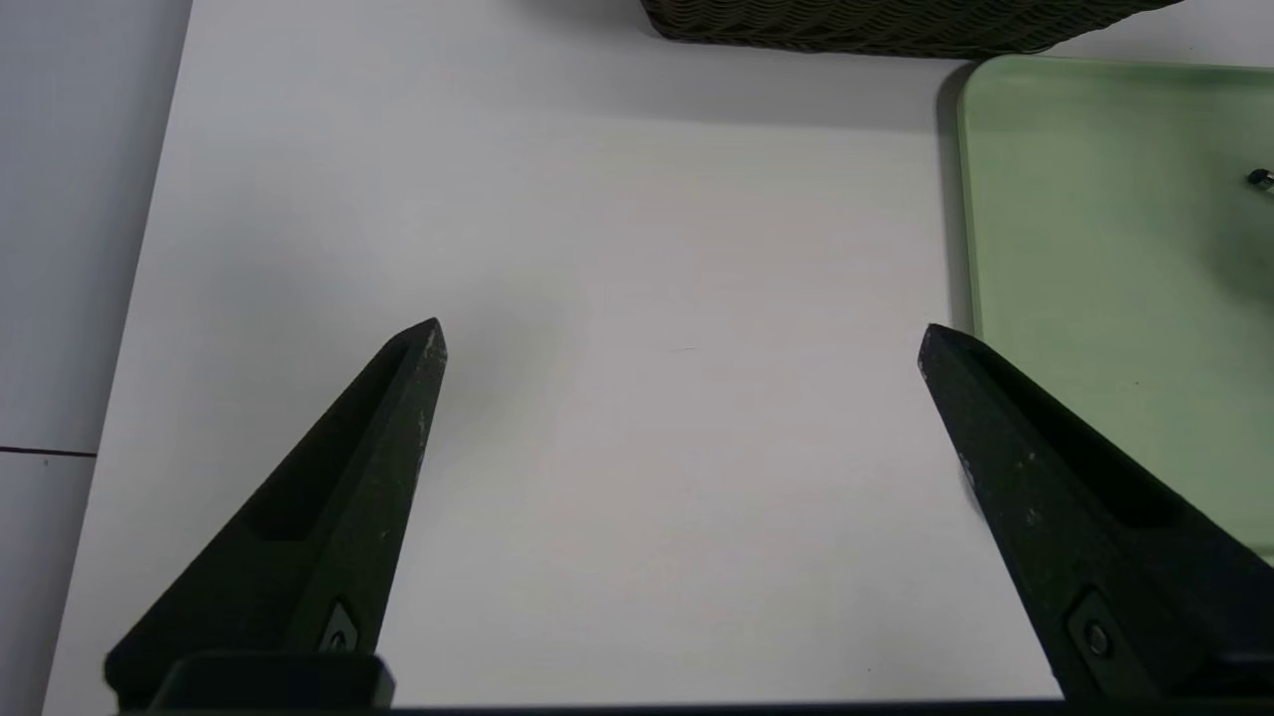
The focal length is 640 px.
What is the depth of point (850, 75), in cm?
36.0
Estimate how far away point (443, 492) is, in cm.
30.2
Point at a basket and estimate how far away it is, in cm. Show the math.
Location: (918, 28)
Endpoints: (656, 29), (1096, 29)
Size in pixels = 1096 - 656 = 440 px
Real size ≈ 22.6 cm
Distance from the camera = focal length × real size / size in pixels = 640 × 22.6 / 440 = 32.9 cm
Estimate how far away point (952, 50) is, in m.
0.35
